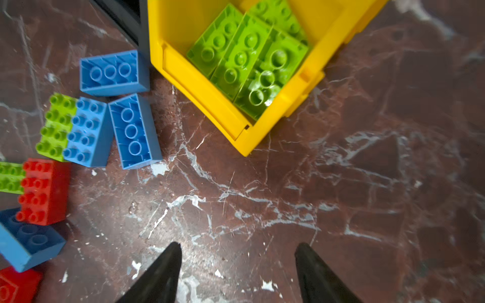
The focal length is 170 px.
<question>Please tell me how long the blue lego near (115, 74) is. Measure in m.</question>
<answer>It comes to about 0.070 m.</answer>
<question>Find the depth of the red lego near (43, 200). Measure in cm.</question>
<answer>17.7 cm.</answer>
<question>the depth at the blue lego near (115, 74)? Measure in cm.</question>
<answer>About 17.2 cm.</answer>
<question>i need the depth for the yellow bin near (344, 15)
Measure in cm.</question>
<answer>The camera is 9.6 cm from the yellow bin near (344, 15).</answer>
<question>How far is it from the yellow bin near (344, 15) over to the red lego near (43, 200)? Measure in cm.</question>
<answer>Roughly 30.0 cm in a straight line.</answer>
